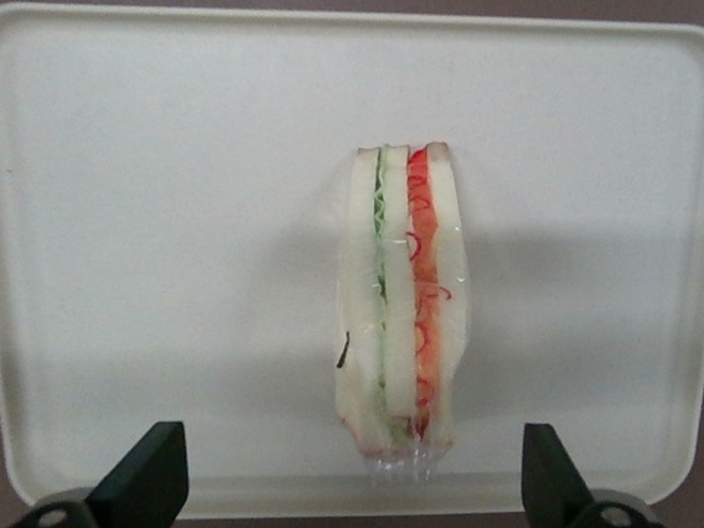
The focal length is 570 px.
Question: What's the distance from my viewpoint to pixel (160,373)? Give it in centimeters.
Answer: 31.3 cm

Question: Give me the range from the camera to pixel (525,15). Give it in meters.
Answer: 0.269 m

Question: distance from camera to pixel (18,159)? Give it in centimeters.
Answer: 28.9 cm

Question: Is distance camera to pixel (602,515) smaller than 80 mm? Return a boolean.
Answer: false

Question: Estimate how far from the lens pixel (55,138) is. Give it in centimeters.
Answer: 28.6 cm

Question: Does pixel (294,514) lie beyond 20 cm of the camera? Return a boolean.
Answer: true

